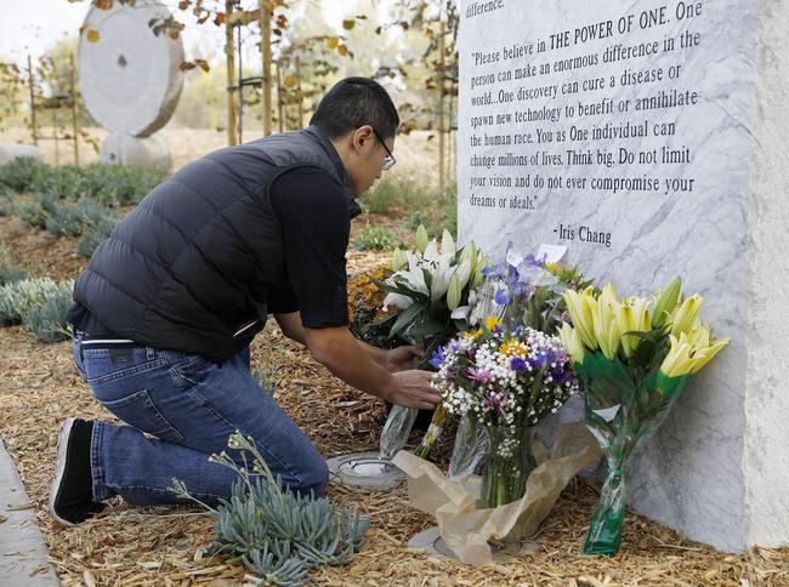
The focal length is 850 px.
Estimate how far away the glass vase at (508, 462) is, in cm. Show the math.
Opposite edges: (509, 427), (507, 504)
Actual span ≈ 25.0 cm
Span in pixels = √((509 − 507)² + (504 − 427)²) = 77 px
Depth = focal length × actual span / span in pixels = 850 × 25.0 / 77 = 276.0 cm
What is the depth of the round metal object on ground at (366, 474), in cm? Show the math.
Opposite edges: (330, 474), (405, 474)
Actual span ≈ 30.3 cm
Span in pixels = 405 − 330 = 75 px
Depth = focal length × actual span / span in pixels = 850 × 30.3 / 75 = 343.4 cm
